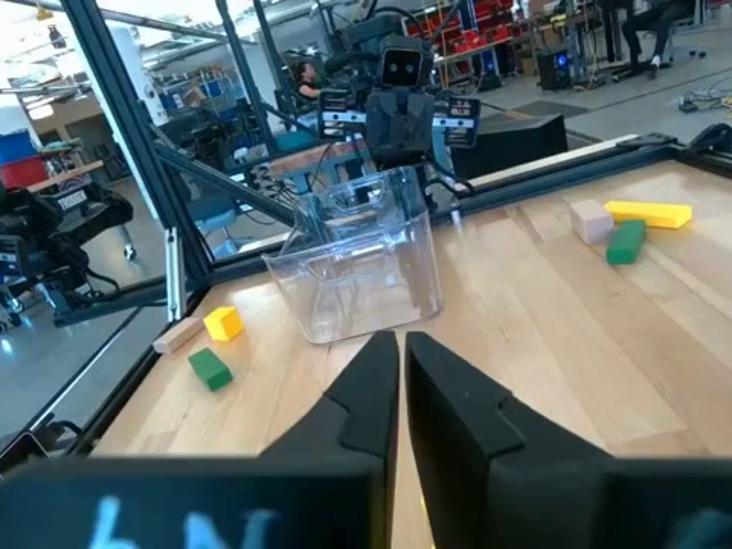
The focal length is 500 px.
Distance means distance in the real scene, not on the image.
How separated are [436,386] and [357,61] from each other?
61.5cm

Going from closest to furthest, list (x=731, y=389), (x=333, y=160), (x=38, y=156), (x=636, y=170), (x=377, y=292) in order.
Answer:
(x=731, y=389) < (x=377, y=292) < (x=636, y=170) < (x=333, y=160) < (x=38, y=156)

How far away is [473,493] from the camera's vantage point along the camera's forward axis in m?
0.060

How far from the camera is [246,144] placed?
2.370m

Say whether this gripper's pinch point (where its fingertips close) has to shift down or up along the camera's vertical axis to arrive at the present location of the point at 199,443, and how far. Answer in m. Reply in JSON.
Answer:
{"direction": "down", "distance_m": 0.123}

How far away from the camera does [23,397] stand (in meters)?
2.561

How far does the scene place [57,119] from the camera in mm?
4440

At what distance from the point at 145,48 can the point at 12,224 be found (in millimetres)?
4412

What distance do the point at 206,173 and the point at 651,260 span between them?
1.918 ft

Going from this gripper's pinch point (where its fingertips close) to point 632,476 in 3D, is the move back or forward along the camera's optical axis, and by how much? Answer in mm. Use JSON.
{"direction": "back", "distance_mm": 76}

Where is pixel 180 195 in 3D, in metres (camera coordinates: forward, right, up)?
(0.740, -0.284, 0.120)

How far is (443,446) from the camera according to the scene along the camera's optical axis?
0.073m

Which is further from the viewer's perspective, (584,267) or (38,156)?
(38,156)

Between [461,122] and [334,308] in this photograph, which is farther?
[461,122]

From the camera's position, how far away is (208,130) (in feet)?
6.543

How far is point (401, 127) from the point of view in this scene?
543mm

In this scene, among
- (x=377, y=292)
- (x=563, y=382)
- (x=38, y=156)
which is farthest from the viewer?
(x=38, y=156)

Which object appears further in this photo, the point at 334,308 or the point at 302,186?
the point at 302,186

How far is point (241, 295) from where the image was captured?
27.97 inches

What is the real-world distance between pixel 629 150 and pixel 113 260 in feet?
13.785

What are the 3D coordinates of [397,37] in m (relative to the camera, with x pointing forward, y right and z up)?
(0.566, 0.036, 0.276)

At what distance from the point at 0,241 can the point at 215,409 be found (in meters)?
0.470

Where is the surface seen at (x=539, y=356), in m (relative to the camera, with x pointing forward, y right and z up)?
(0.382, 0.134, -0.063)

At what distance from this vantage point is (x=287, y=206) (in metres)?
0.735

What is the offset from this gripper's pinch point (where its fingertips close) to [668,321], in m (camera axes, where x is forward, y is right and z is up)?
(0.265, 0.222, -0.018)

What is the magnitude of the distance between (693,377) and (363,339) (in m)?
0.275

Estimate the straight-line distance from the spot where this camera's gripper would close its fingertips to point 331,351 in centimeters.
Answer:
38.2
